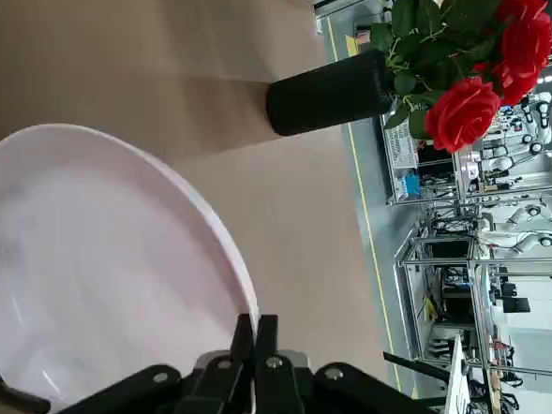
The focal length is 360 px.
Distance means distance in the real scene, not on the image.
<question>What is the distance between the spot at (309, 133) and the spot at (69, 238), measured point to point? A rough figure will do. Reply in plain English.</question>
<answer>Estimated: 59 cm.</answer>
<question>Quick one: the IKEA plate at (101, 248) or the spot at (150, 136), which is farther out from the camera? Reply in plain English. Don't guess: give "null" if it isn't shown.</question>
<answer>My answer is the spot at (150, 136).</answer>
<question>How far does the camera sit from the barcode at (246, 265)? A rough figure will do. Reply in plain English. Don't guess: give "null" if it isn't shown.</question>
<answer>null</answer>
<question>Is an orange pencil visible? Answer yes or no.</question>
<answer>No</answer>
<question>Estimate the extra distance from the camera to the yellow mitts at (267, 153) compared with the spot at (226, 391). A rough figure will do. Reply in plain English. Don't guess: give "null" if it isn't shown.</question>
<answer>null</answer>
